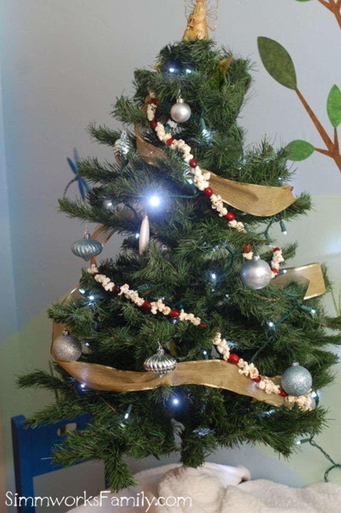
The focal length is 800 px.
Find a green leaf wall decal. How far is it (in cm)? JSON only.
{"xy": [277, 62], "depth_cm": 183.7}
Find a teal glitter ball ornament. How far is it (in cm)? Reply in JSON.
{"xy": [296, 380], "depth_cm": 150.4}
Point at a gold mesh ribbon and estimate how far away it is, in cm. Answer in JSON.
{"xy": [230, 189], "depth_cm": 148.6}
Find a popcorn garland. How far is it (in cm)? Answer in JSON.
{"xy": [216, 341], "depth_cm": 150.9}
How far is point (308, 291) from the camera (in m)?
1.604
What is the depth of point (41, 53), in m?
2.349
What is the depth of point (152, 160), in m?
1.512
